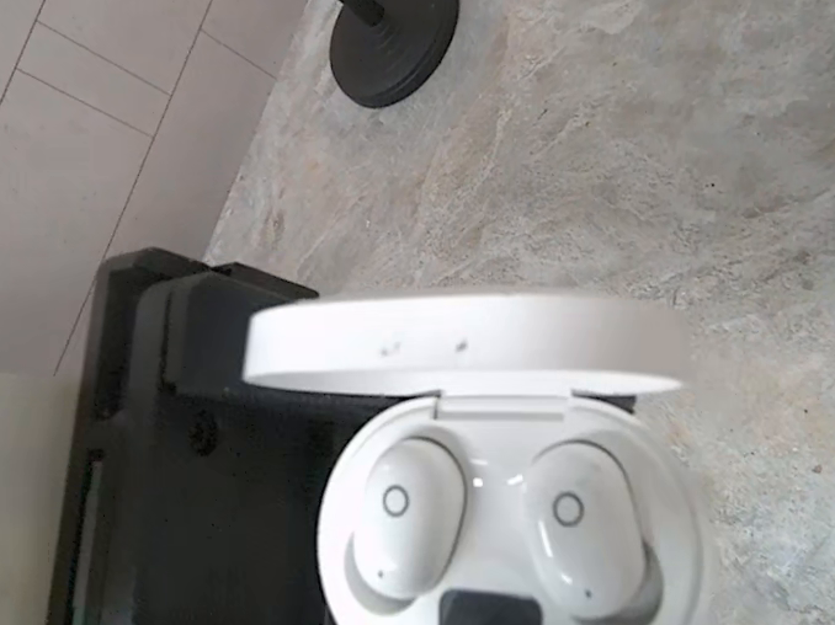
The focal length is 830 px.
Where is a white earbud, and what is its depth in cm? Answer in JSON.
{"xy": [413, 506], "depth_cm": 11.5}
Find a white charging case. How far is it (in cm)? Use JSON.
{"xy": [495, 363], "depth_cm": 9.8}
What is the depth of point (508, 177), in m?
0.53
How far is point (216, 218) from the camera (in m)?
0.79
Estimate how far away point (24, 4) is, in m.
0.63
